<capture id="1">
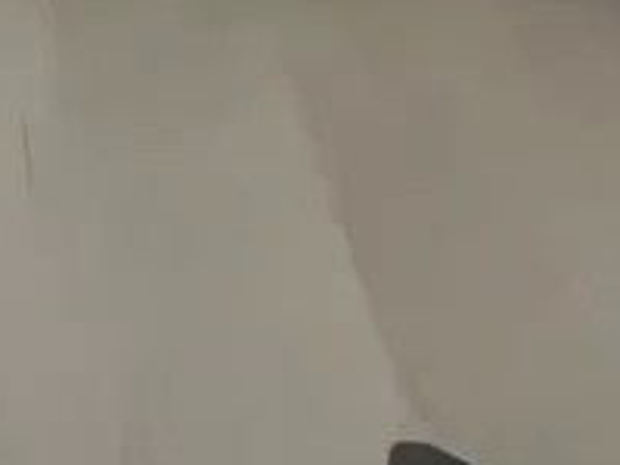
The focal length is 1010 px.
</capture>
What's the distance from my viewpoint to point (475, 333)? around 20.7cm
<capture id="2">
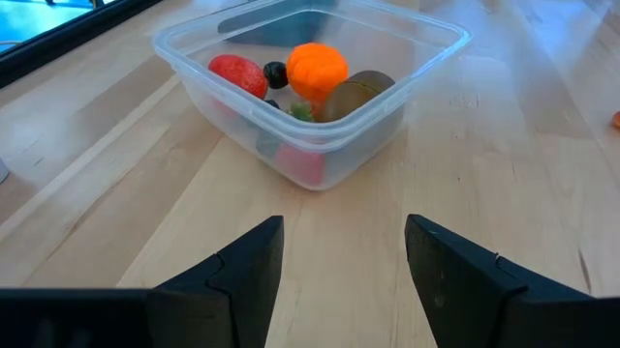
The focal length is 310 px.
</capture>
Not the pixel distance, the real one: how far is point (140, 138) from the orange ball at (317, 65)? around 15.2cm
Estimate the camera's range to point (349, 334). around 14.7cm
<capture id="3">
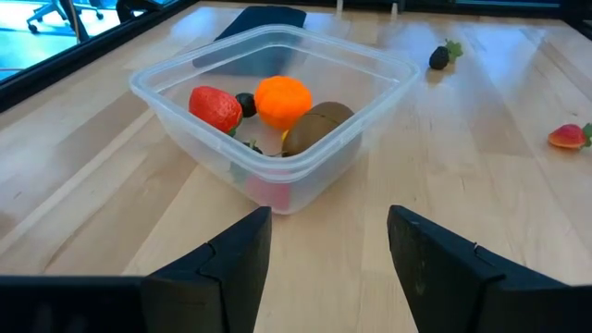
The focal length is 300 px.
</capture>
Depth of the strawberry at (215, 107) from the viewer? around 23.6cm
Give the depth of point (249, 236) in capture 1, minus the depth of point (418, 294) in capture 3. 14.0cm
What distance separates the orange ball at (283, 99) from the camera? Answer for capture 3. around 25.5cm
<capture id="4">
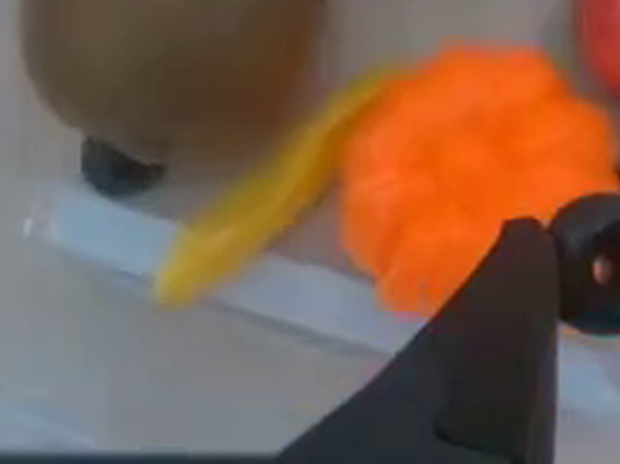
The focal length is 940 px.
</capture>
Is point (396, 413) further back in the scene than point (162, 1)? no
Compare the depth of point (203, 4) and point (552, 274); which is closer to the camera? point (552, 274)
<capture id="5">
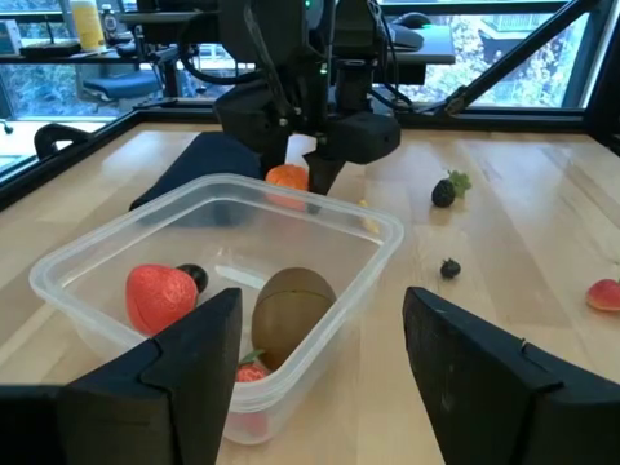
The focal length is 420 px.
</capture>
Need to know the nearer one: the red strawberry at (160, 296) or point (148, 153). the red strawberry at (160, 296)
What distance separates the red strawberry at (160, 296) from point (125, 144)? around 44.6cm
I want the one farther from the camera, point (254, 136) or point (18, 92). point (18, 92)
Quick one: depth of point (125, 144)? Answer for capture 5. around 61.4cm
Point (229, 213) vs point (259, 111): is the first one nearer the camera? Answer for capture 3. yes
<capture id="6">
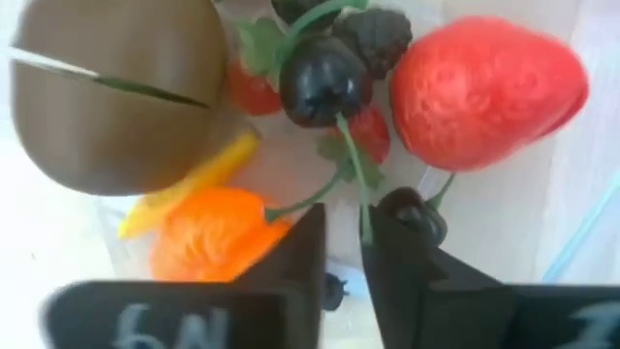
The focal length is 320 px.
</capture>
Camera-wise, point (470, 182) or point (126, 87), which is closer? point (126, 87)
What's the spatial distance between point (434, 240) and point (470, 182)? around 4.1cm
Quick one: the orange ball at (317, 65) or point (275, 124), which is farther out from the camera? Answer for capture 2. the orange ball at (317, 65)
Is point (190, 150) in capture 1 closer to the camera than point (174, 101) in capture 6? no
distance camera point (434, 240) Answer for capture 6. around 11.6cm
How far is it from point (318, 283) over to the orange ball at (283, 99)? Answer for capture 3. around 15.1cm
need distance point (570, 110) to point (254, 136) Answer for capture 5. around 55.8cm
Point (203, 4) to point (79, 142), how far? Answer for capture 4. around 6.5cm
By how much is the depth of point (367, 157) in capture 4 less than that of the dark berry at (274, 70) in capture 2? 8.8cm
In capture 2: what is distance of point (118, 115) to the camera around 27.2cm
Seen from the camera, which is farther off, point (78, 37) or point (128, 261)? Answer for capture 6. point (128, 261)
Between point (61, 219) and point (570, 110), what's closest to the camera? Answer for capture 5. point (61, 219)
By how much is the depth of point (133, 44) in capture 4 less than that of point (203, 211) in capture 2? 2.9cm
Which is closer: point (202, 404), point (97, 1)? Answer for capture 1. point (202, 404)
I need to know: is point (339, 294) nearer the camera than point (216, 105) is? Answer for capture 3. yes
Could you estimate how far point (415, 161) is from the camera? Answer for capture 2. around 22.8cm
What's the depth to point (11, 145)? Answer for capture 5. around 296.4cm
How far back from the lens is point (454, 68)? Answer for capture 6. around 8.8cm
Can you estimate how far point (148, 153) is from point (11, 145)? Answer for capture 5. around 314.7cm
